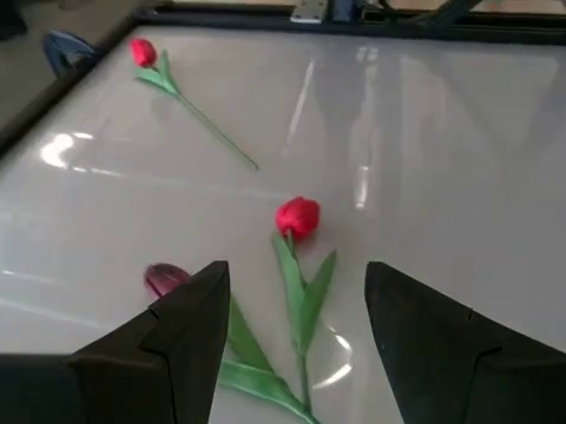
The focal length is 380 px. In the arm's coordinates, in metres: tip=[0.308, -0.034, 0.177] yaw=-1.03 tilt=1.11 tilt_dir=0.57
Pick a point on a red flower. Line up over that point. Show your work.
Red flower: at (297, 218)
Spot straight below the gripper: below the image
Error right in the image ~ 0.006 m
Error up in the image ~ 0.170 m
Image right, in the arm's axes = (cos(yaw), sin(yaw)) = (cos(-1.03), sin(-1.03)) = (0.515, -0.857)
Image up, in the arm's axes = (-sin(yaw), cos(yaw)) = (0.857, 0.515)
Move = error right * image right + error up * image up = 0.006 * (0.515, -0.857) + 0.170 * (0.857, 0.515) = (0.149, 0.082) m
Goal = tip + move = (0.308, -0.034) + (0.149, 0.082) = (0.457, 0.048) m
Length of the move = sqrt(0.149**2 + 0.082**2) = 0.170 m
Lined up to begin with (within 0.02 m)? 0.170 >= 0.02, so no
